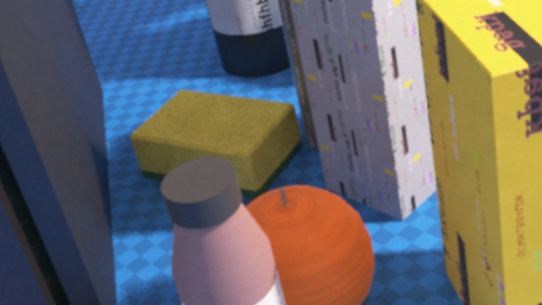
* **closer to camera (the bottle located at (229, 283) vs the sponge located at (221, 133)):** the bottle
* **depth at the box located at (535, 165):** 307 millimetres
* **farther of pixel (244, 93) and pixel (239, 128):** pixel (244, 93)
* **pixel (110, 176) camera depth:** 592 millimetres
* **pixel (351, 153) depth estimate:** 490 millimetres
* **distance from camera to pixel (239, 223):** 330 millimetres
